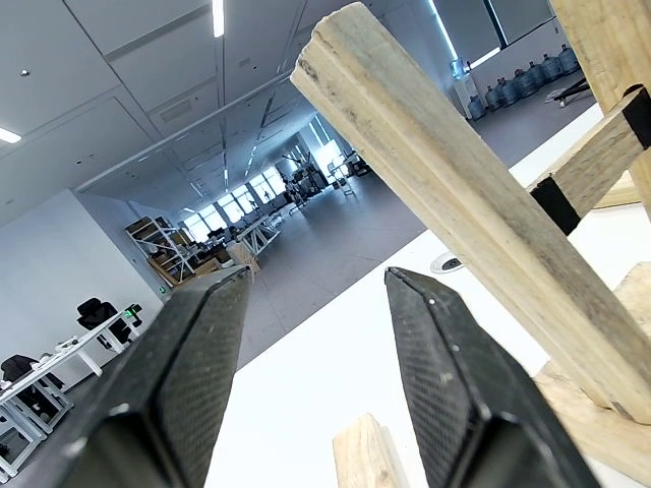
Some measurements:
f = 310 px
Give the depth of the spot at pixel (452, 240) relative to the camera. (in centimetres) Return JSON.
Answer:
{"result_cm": 13.1}
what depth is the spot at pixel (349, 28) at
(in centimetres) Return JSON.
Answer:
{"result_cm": 10.0}
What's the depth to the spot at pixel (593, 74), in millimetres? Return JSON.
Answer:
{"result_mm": 175}
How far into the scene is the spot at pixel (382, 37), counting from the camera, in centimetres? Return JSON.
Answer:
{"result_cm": 10.3}
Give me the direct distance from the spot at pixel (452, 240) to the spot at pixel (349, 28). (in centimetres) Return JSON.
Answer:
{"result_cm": 8.7}
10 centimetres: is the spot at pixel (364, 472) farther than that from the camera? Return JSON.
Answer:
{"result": true}
